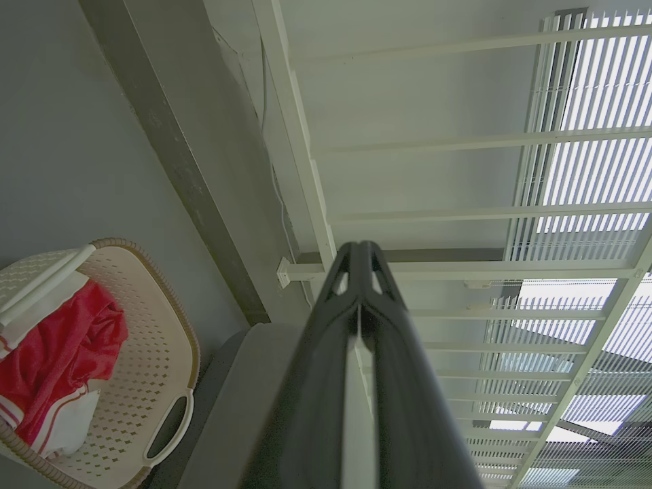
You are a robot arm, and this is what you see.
The spot at pixel <130, 421> nearer to the lens than the spot at pixel <572, 240>?
yes
I'm checking: the spot at pixel <451, 298> further than 0.85 m from the camera?
yes
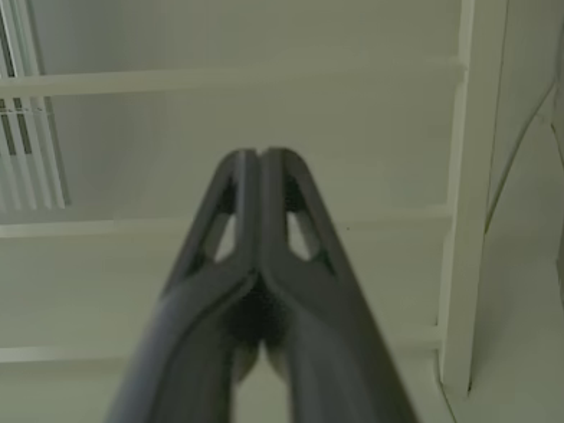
The spot at pixel <151, 193> nearer to the lens than the spot at pixel <377, 215>?
no
I'm checking: the spot at pixel <71, 48> further than 0.58 m from the camera?
yes
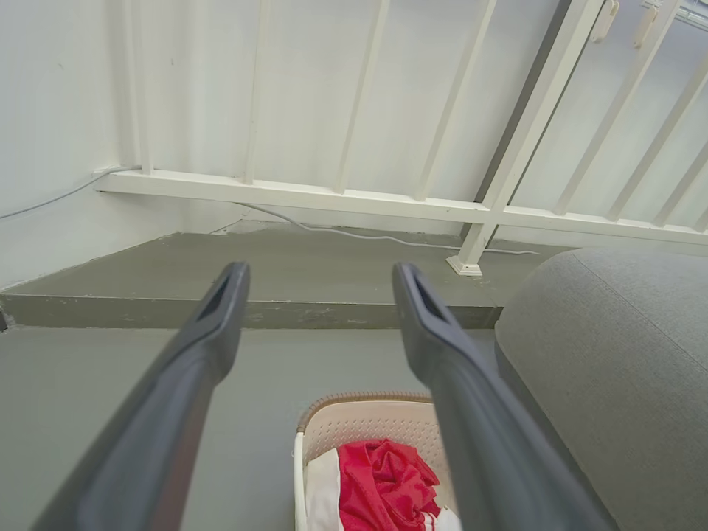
The spot at pixel <689, 418> nearer to the lens than the spot at pixel <270, 94>?
yes
I'm checking: the spot at pixel <539, 232> further than 3 m from the camera?
no
